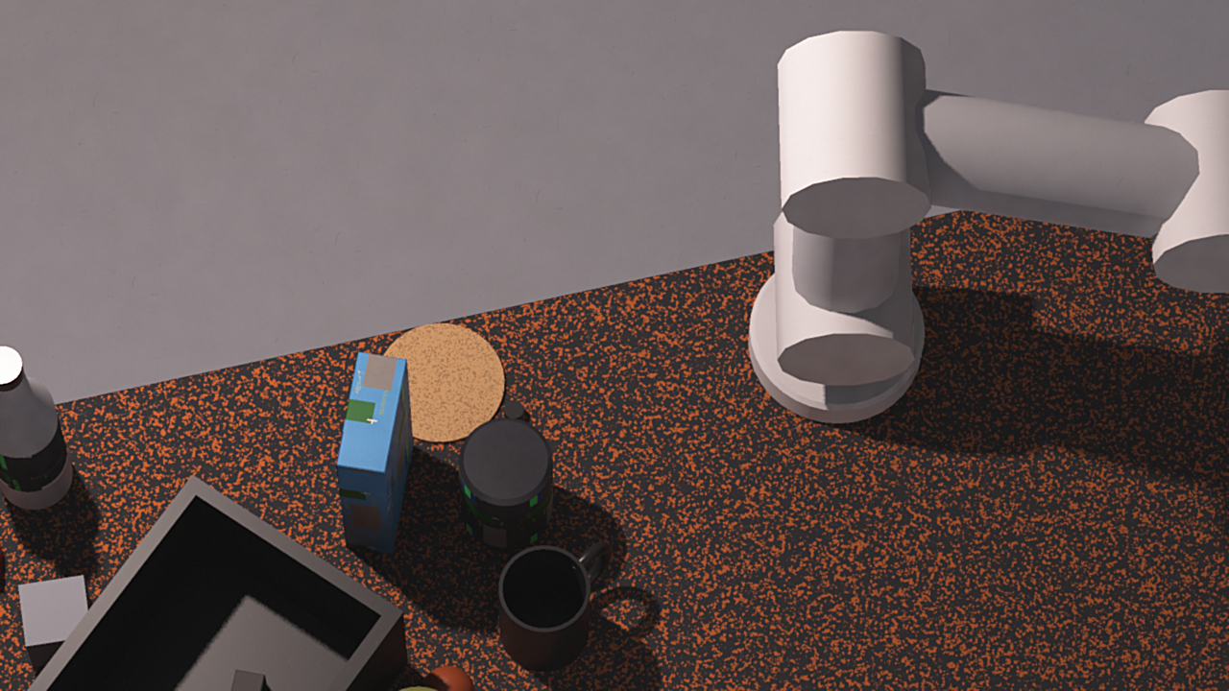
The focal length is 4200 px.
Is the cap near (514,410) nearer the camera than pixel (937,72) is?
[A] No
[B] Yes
[B]
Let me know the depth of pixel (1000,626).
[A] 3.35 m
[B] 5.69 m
[A]
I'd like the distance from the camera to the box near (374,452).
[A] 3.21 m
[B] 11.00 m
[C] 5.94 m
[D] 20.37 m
[A]
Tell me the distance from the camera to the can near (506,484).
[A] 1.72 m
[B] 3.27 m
[B]
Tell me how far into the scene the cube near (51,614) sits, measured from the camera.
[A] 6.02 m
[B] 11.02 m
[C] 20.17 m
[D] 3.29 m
[D]
